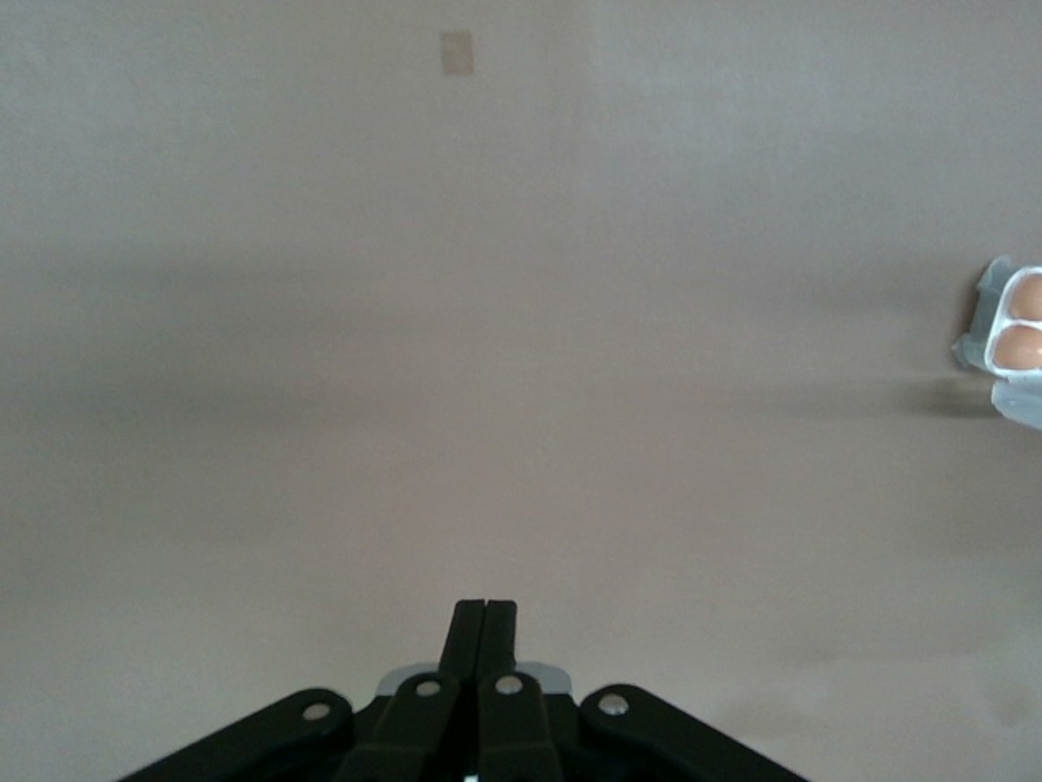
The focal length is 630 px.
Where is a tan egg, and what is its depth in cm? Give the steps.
Location: (1018, 351)
Opposite edges: (1017, 326), (1017, 369)
Size in the image = 369 − 326 = 43 px
True size ≈ 3.7 cm
Distance from the camera = focal length × true size / size in the image = 630 × 3.7 / 43 = 54.2 cm
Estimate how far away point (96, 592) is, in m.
0.585
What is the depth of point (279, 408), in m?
0.543
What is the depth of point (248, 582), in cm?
59.7
